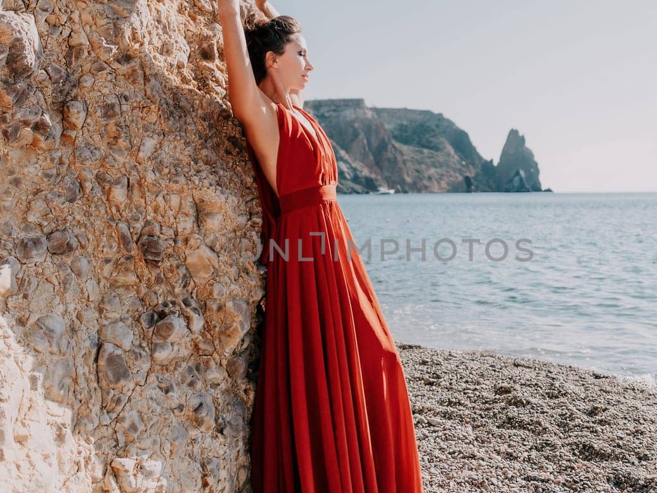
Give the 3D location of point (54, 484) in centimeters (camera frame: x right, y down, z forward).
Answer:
(-94, 82, 220)

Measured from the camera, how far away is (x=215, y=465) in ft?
9.22

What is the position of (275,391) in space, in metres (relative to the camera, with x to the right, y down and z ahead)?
(-0.25, 0.70, 3.00)

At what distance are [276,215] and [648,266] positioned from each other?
57.1 feet

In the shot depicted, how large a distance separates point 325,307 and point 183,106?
3.90 ft

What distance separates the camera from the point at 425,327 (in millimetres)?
10248

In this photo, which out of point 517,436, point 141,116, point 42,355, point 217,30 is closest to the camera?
point 42,355

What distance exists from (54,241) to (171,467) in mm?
1050

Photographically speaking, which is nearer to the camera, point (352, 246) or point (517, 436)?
point (352, 246)

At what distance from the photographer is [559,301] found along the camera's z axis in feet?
38.7

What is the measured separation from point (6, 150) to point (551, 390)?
480 centimetres

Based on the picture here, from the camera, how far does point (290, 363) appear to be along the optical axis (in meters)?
2.97

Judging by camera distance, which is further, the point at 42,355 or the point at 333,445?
the point at 333,445

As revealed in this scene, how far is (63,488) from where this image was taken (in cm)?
224

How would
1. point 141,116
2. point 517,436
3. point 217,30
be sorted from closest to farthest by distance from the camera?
point 141,116 < point 217,30 < point 517,436

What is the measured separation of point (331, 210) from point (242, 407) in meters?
1.07

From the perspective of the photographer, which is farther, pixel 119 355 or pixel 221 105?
pixel 221 105

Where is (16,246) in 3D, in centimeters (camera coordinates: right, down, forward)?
(-115, 0, 238)

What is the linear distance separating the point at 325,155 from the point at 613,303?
33.1ft

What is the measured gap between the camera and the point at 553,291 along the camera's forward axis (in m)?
13.0

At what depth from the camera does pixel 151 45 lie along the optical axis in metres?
2.93

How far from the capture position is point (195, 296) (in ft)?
9.56

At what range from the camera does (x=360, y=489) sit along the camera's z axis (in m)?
2.97
